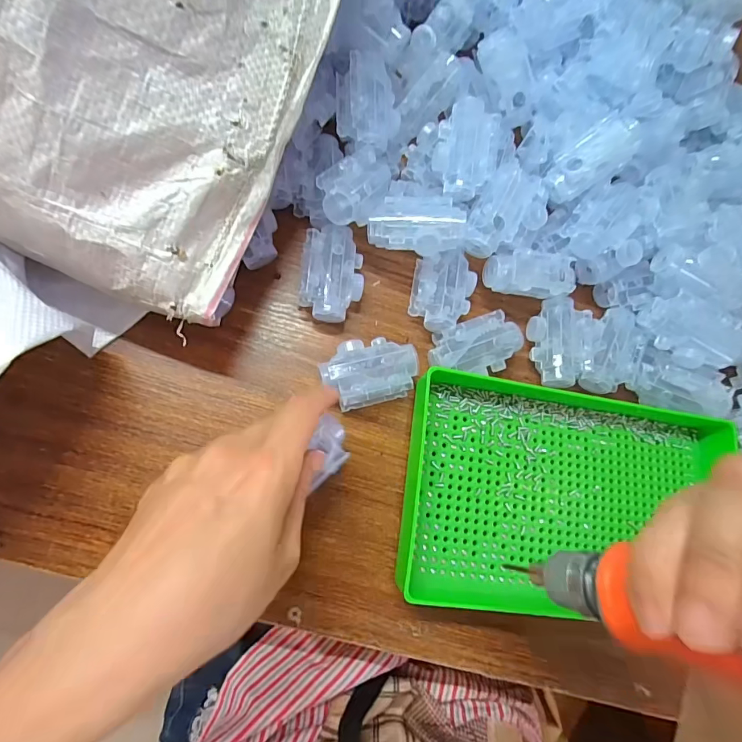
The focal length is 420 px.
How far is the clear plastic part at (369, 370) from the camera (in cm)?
30.1
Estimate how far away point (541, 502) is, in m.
0.296
